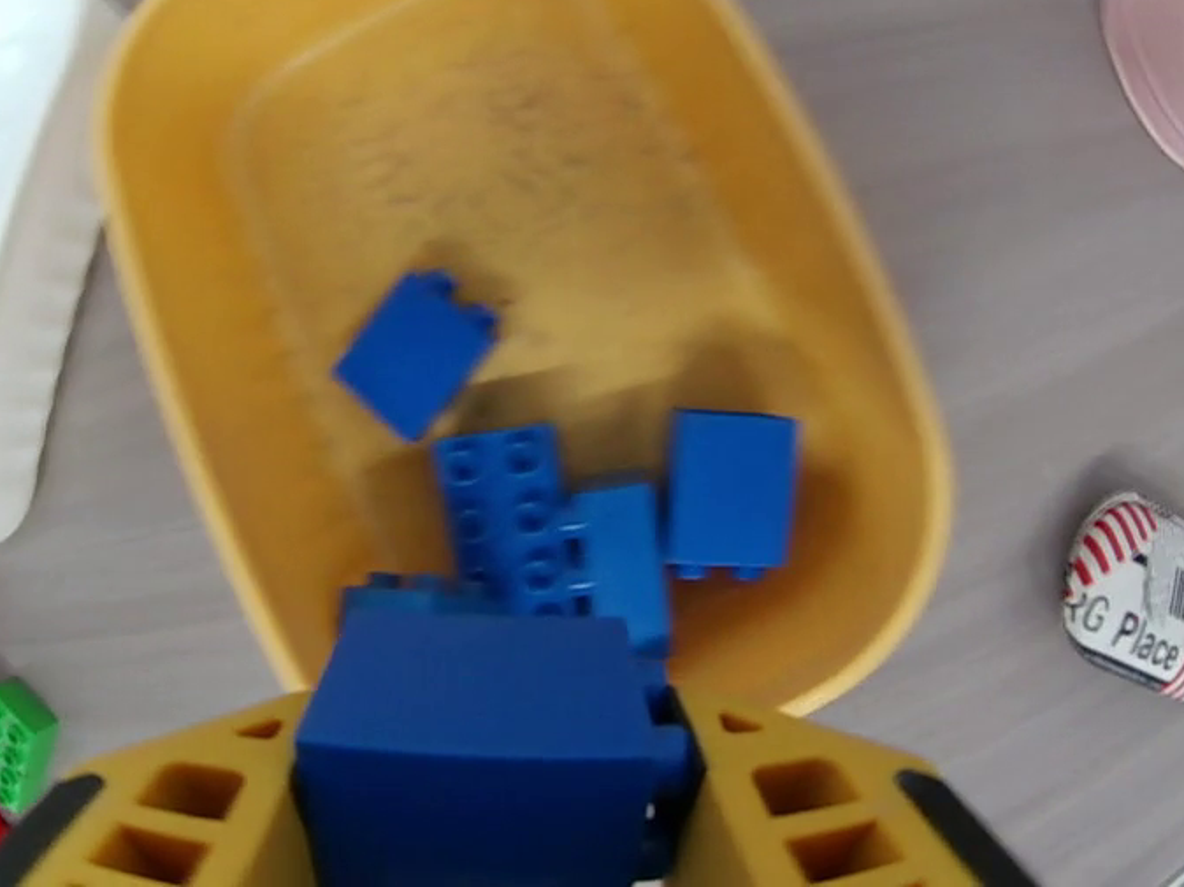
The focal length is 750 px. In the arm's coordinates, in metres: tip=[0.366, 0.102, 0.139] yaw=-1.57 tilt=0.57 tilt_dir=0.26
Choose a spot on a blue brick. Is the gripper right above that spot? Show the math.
Blue brick: at (476, 724)
Where the gripper would land: (527, 727)
Offset right in the image: about -0.001 m
Offset up in the image: about 0.012 m
Image right, in the arm's axes = (cos(yaw), sin(yaw)) = (cos(-1.57), sin(-1.57)) = (0.001, -1.000)
Image up, in the arm's axes = (-sin(yaw), cos(yaw)) = (1.000, 0.001)
Move = offset right * image right + offset up * image up = -0.001 * (0.001, -1.000) + 0.012 * (1.000, 0.001) = (0.012, 0.001) m
Goal = tip + move = (0.366, 0.102) + (0.012, 0.001) = (0.378, 0.103) m
Distance to move = sqrt(0.012^2 + 0.001^2) = 0.012 m
Lined up (within 0.02 m)? 0.012 < 0.02, so yes
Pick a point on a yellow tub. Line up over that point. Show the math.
Yellow tub: at (190, 83)
Where the gripper would land: (527, 727)
Offset right in the image: about -0.114 m
Offset up in the image: about 0.143 m
Image right, in the arm's axes = (cos(yaw), sin(yaw)) = (cos(-1.57), sin(-1.57)) = (0.001, -1.000)
Image up, in the arm's axes = (-sin(yaw), cos(yaw)) = (1.000, 0.001)
Move = offset right * image right + offset up * image up = -0.114 * (0.001, -1.000) + 0.143 * (1.000, 0.001) = (0.143, 0.114) m
Goal = tip + move = (0.366, 0.102) + (0.143, 0.114) = (0.509, 0.216) m
Distance to move = sqrt(0.143^2 + 0.114^2) = 0.183 m
Lined up before moving (within 0.02 m)? 0.183 >= 0.02, so no
